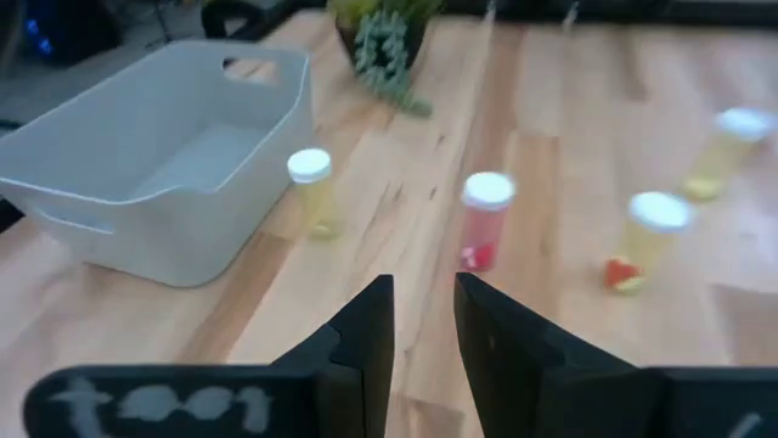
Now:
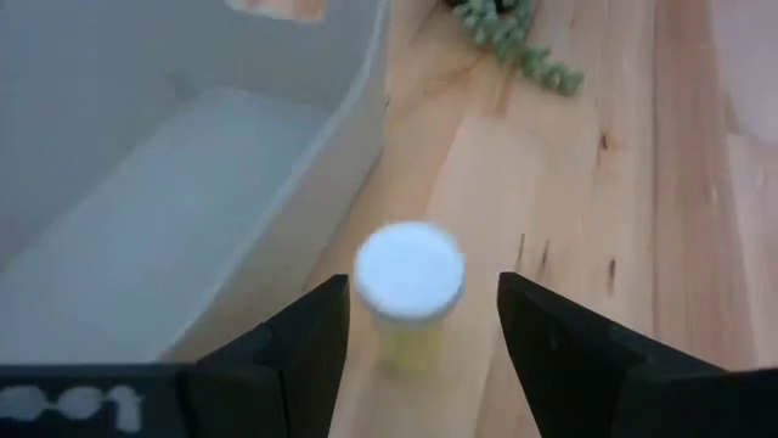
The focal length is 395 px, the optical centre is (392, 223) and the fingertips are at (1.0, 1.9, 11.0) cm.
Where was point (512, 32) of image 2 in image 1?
[394, 86]
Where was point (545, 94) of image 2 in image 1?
[412, 117]
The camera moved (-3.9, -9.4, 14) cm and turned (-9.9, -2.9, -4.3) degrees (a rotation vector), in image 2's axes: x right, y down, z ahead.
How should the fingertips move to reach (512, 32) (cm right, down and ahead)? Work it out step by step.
Same point in image 1: (394, 86)
Lens distortion: small
With the camera's turn undone = (394, 86) rotated by (9.9, 2.9, 4.3) degrees = (429, 5)
Parallax in x = 429 − 512 = -83 px
Pixels from centre = 429 − 392 = 37 px
Depth = (focal length × move right − pixels from centre × move ahead) ÷ parallax = (395 × (-3.9) − 37 × 14) ÷ (-83) = (-1540.5 − 518) ÷ (-83) = -2058.5 ÷ (-83) = 24.8 cm
Right of the camera = (x − centre x) × depth ÷ focal length = (512 − 392) × 24.8 ÷ 395 = 7.5 cm
Down from the camera = (y − centre y) × depth ÷ focal length = (32 − 223) × 24.8 ÷ 395 = -12.0 cm
Offset = (right, down, depth) − fingertips = (7.5, -12.0, 24.8) − (1.0, 1.9, 11.0) = (6.5, -13.9, 13.8) cm
Between the fingers? no
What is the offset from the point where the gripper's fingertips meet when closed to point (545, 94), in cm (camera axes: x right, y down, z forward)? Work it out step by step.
Same point in image 1: (412, 117)
Lens distortion: small
With the camera's turn undone = (412, 117) rotated by (9.9, 2.9, 4.3) degrees = (445, 42)
Parallax in x = 445 − 545 = -100 px
Pixels from centre = 445 − 392 = 53 px
Depth = (focal length × move right − pixels from centre × move ahead) ÷ parallax = (395 × (-3.9) − 53 × 14) ÷ (-100) = (-1540.5 − 742) ÷ (-100) = -2282.5 ÷ (-100) = 22.8 cm
Right of the camera = (x − centre x) × depth ÷ focal length = (545 − 392) × 22.8 ÷ 395 = 8.8 cm
Down from the camera = (y − centre y) × depth ÷ focal length = (94 − 223) × 22.8 ÷ 395 = -7.4 cm
Offset = (right, down, depth) − fingertips = (8.8, -7.4, 22.8) − (1.0, 1.9, 11.0) = (7.8, -9.3, 11.8) cm
Between the fingers? no
